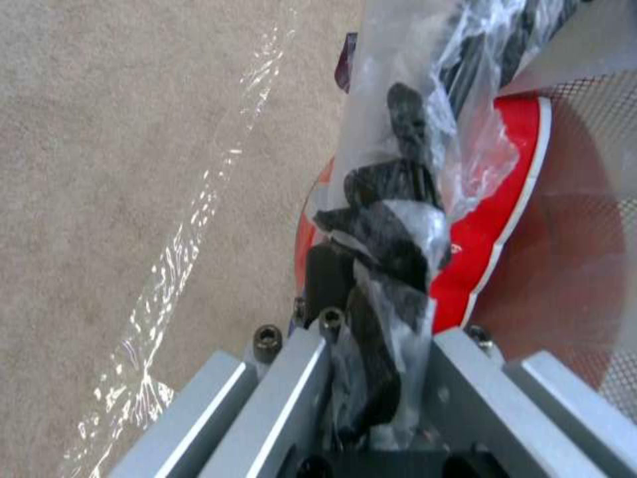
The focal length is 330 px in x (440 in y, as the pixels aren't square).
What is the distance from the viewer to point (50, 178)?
15.10 inches

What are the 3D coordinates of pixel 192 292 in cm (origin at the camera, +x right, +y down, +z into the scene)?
(-15.6, 5.2, 40.2)

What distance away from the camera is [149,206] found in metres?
0.406

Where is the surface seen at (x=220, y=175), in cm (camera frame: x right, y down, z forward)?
(-13.1, -6.2, 44.0)

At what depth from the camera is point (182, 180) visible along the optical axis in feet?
1.389

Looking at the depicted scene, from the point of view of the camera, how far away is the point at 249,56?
0.491m

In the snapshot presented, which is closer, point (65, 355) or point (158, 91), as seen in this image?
point (65, 355)

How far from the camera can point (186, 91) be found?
44.9 cm

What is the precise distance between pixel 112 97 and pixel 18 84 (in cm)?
10.6

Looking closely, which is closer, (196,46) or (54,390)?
(54,390)

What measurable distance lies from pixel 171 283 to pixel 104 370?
0.101 m

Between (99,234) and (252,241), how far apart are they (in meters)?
0.181

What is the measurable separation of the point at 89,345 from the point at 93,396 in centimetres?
4.3

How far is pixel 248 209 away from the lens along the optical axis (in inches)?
17.43

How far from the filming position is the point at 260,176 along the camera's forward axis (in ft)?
1.498

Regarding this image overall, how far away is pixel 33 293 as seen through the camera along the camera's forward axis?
14.30 inches

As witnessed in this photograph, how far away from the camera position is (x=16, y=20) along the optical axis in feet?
1.364

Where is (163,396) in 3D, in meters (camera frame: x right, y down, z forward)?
(-0.179, 0.140, 0.375)

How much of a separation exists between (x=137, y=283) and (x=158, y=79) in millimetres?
212

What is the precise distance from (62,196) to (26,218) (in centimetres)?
4.0

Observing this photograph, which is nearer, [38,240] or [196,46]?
[38,240]
